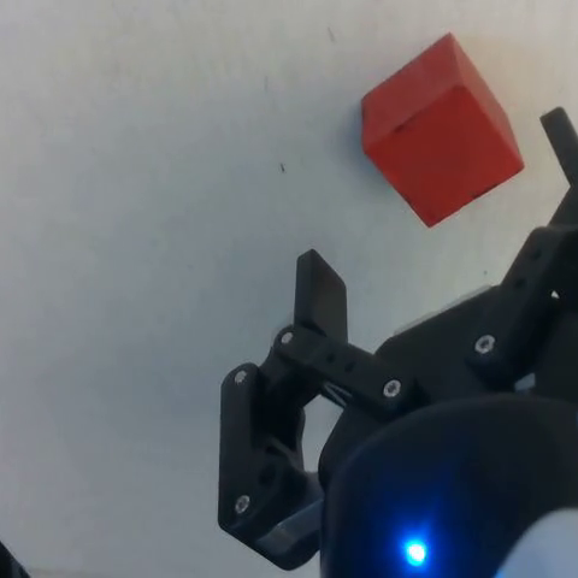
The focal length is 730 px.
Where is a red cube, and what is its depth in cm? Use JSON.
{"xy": [441, 130], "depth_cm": 29.4}
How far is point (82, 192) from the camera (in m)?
0.375
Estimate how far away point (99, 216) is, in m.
0.384
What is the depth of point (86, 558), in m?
0.586
